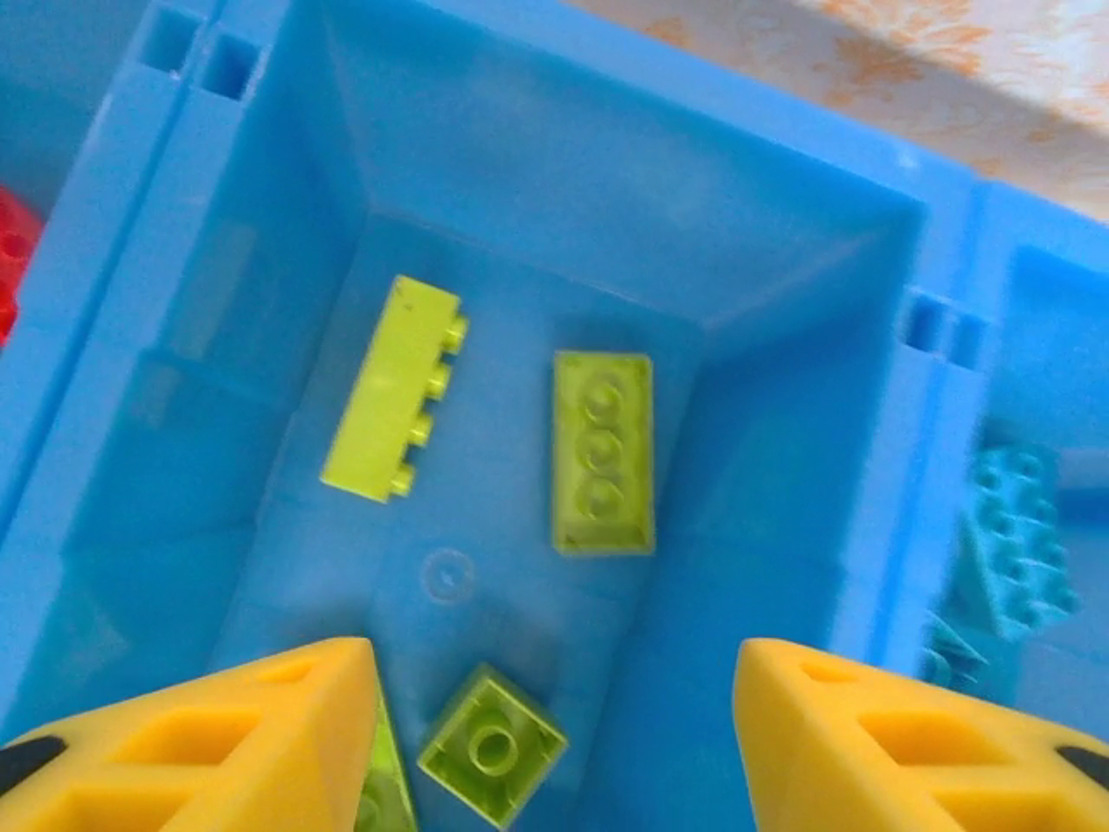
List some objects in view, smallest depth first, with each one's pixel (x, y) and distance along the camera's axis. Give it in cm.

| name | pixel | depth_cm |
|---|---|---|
| blue plastic bin | [1042, 271] | 15.1 |
| blue plastic bin | [815, 297] | 17.5 |
| green toy brick | [420, 323] | 19.8 |
| green toy brick | [492, 746] | 20.2 |
| blue plastic bin | [90, 94] | 21.6 |
| green toy brick | [603, 503] | 22.0 |
| teal toy brick | [950, 663] | 23.5 |
| teal toy brick | [1011, 576] | 23.8 |

